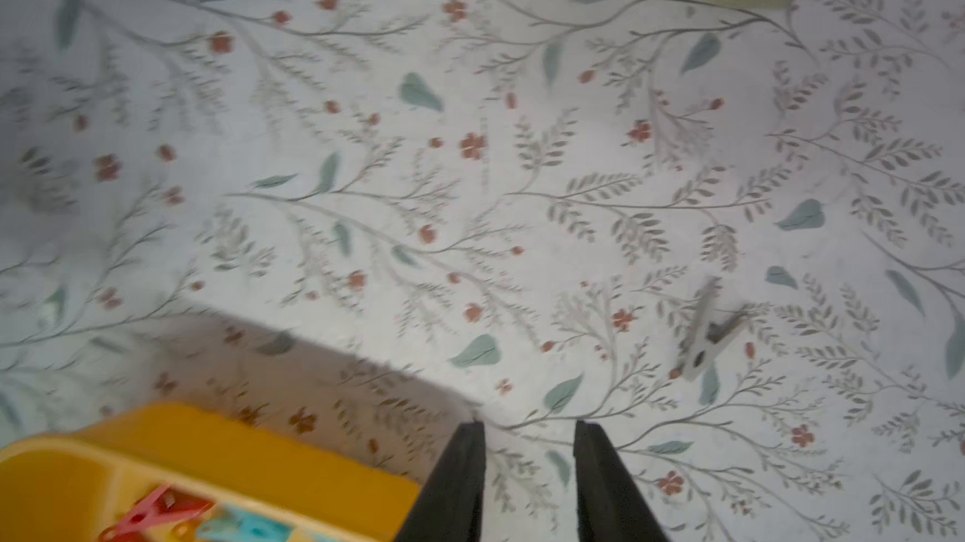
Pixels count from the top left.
(1) With pixel x increasing to the right, is the image centre's x minus the teal-blue clothespin seen at (242, 526)'s x-coordinate negative or positive? Format: JSON
Solution: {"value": "positive"}
(2) Sorting the image centre and the red clothespin seen at (168, 506) by x ascending, which comes first, the object or the centre? Format: JSON
Solution: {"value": "the object"}
